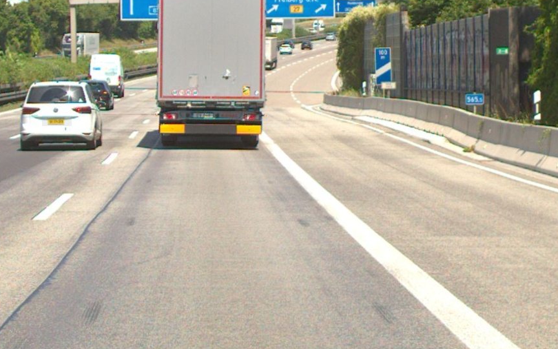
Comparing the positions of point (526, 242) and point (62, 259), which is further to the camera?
point (526, 242)

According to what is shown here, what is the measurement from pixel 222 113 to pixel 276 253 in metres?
30.9

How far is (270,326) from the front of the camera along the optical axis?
14127 mm

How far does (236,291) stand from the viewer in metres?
16.6

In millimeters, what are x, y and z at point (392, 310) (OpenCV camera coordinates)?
(780, 928, 15251)

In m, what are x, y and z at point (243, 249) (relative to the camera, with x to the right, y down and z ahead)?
(-0.33, 0.69, 20.60)

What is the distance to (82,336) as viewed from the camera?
13.5 meters

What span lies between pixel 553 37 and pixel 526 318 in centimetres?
4316

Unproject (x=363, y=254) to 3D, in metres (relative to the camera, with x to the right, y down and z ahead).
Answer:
(0.76, 0.72, 19.95)

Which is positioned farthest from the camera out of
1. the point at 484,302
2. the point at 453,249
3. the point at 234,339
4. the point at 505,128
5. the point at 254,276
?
the point at 505,128

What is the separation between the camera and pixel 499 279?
18.0 m

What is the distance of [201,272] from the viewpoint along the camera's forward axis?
1812cm

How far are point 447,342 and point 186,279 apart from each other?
14.5 ft

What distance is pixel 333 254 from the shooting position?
1987cm

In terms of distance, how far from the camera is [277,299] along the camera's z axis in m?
15.9

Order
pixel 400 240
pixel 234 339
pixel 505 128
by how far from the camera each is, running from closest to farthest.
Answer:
pixel 234 339, pixel 400 240, pixel 505 128

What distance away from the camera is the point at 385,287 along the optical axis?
1708 centimetres

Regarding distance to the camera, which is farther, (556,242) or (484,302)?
(556,242)

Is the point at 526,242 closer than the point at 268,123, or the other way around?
the point at 526,242

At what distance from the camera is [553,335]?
13.8m

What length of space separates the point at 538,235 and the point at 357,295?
724 cm

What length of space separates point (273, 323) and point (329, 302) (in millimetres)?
1461

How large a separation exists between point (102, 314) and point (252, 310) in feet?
3.57
